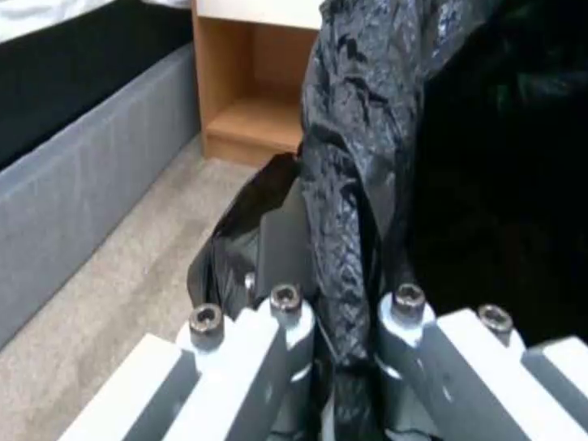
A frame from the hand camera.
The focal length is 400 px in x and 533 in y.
- Tell me how far into the scene the crinkled black bag at (399, 77) sits, measured from the camera. Measure in metres.
- 0.108 metres.
- Tell me how far into the scene the point at (127, 125) sits, measured from the camera. Measure in metres.
- 0.813 metres.
- Tell me how far into the scene the point at (186, 101) sits, measured from the camera. Measure in metres.
- 1.013 metres.
- Tell me how far into the scene the point at (555, 66) sits, measured from the camera. Measure in metres.
- 0.173 metres.
- Tell me how far into the scene the point at (82, 140) sits, measured from the camera. Measure in metres.
- 0.704 metres.
- Tell me how far into the scene the point at (285, 23) sits, measured from the camera. Measure in metres.
- 0.820 metres.
